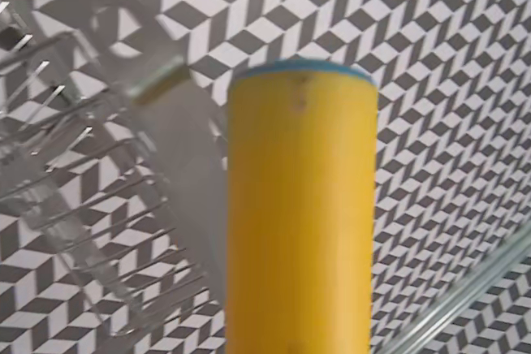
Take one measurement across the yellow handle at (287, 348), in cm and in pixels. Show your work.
Real size ≈ 2.1 cm
Opposite edges: (226, 348), (368, 349)
Size in pixels = √((368 - 226)² + (349 - 348)²) = 142 px
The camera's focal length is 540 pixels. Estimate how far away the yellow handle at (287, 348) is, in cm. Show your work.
Distance = focal length × real size / size in pixels = 540 × 2.1 / 142 = 8.0 cm
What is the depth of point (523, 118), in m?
0.787
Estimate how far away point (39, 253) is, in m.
0.496
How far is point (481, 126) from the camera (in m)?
0.739
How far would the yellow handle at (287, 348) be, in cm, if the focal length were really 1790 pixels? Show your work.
Distance = focal length × real size / size in pixels = 1790 × 2.1 / 142 = 26.5 cm
